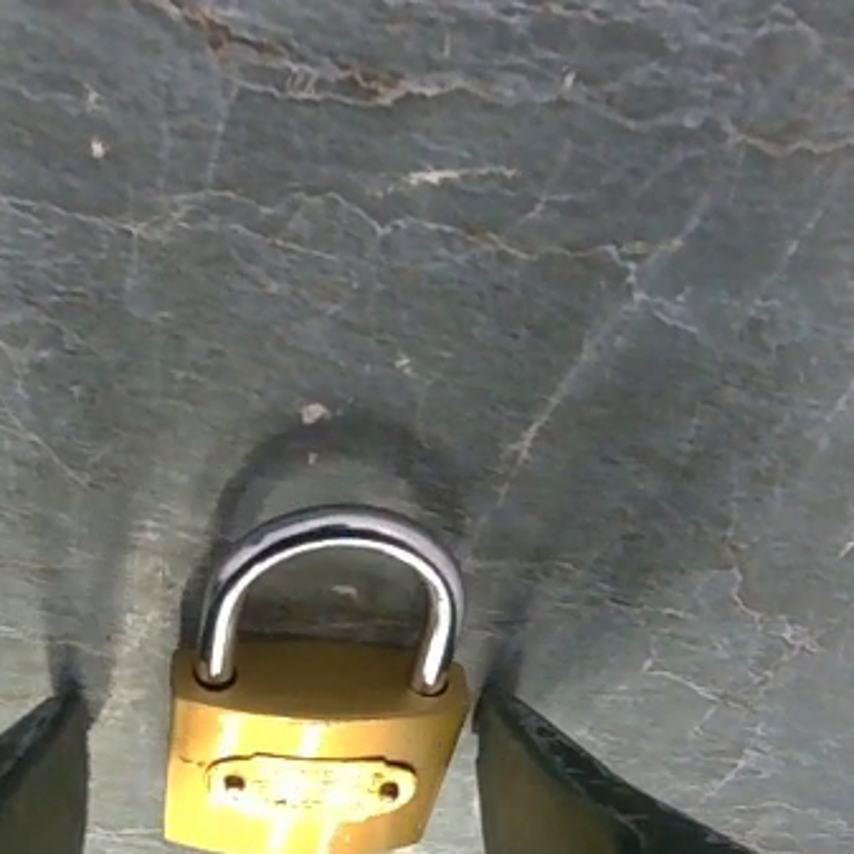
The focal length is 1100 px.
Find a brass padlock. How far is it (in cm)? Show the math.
Position in the image: (320, 723)
Endpoints: (173, 673), (466, 692)
Apparent size = sqrt((466 - 173)^2 + (692 - 673)^2) = 294 px
Physical size ≈ 3.7 cm
Depth = focal length * physical size / apparent size = 1100 * 3.7 / 294 = 13.8 cm
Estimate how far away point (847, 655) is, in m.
0.14
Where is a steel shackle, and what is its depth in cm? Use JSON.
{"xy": [320, 528], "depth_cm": 12.2}
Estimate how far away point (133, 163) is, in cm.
9.7
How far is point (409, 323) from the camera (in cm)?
10.8
